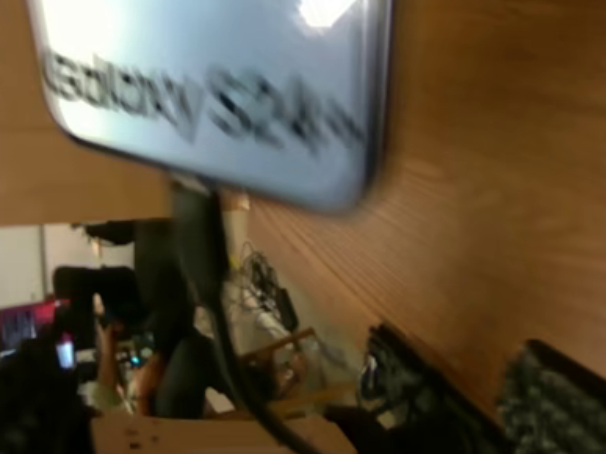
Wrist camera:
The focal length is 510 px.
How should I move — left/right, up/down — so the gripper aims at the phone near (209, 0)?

Translate 1.3 centimetres left and 6.4 centimetres up.

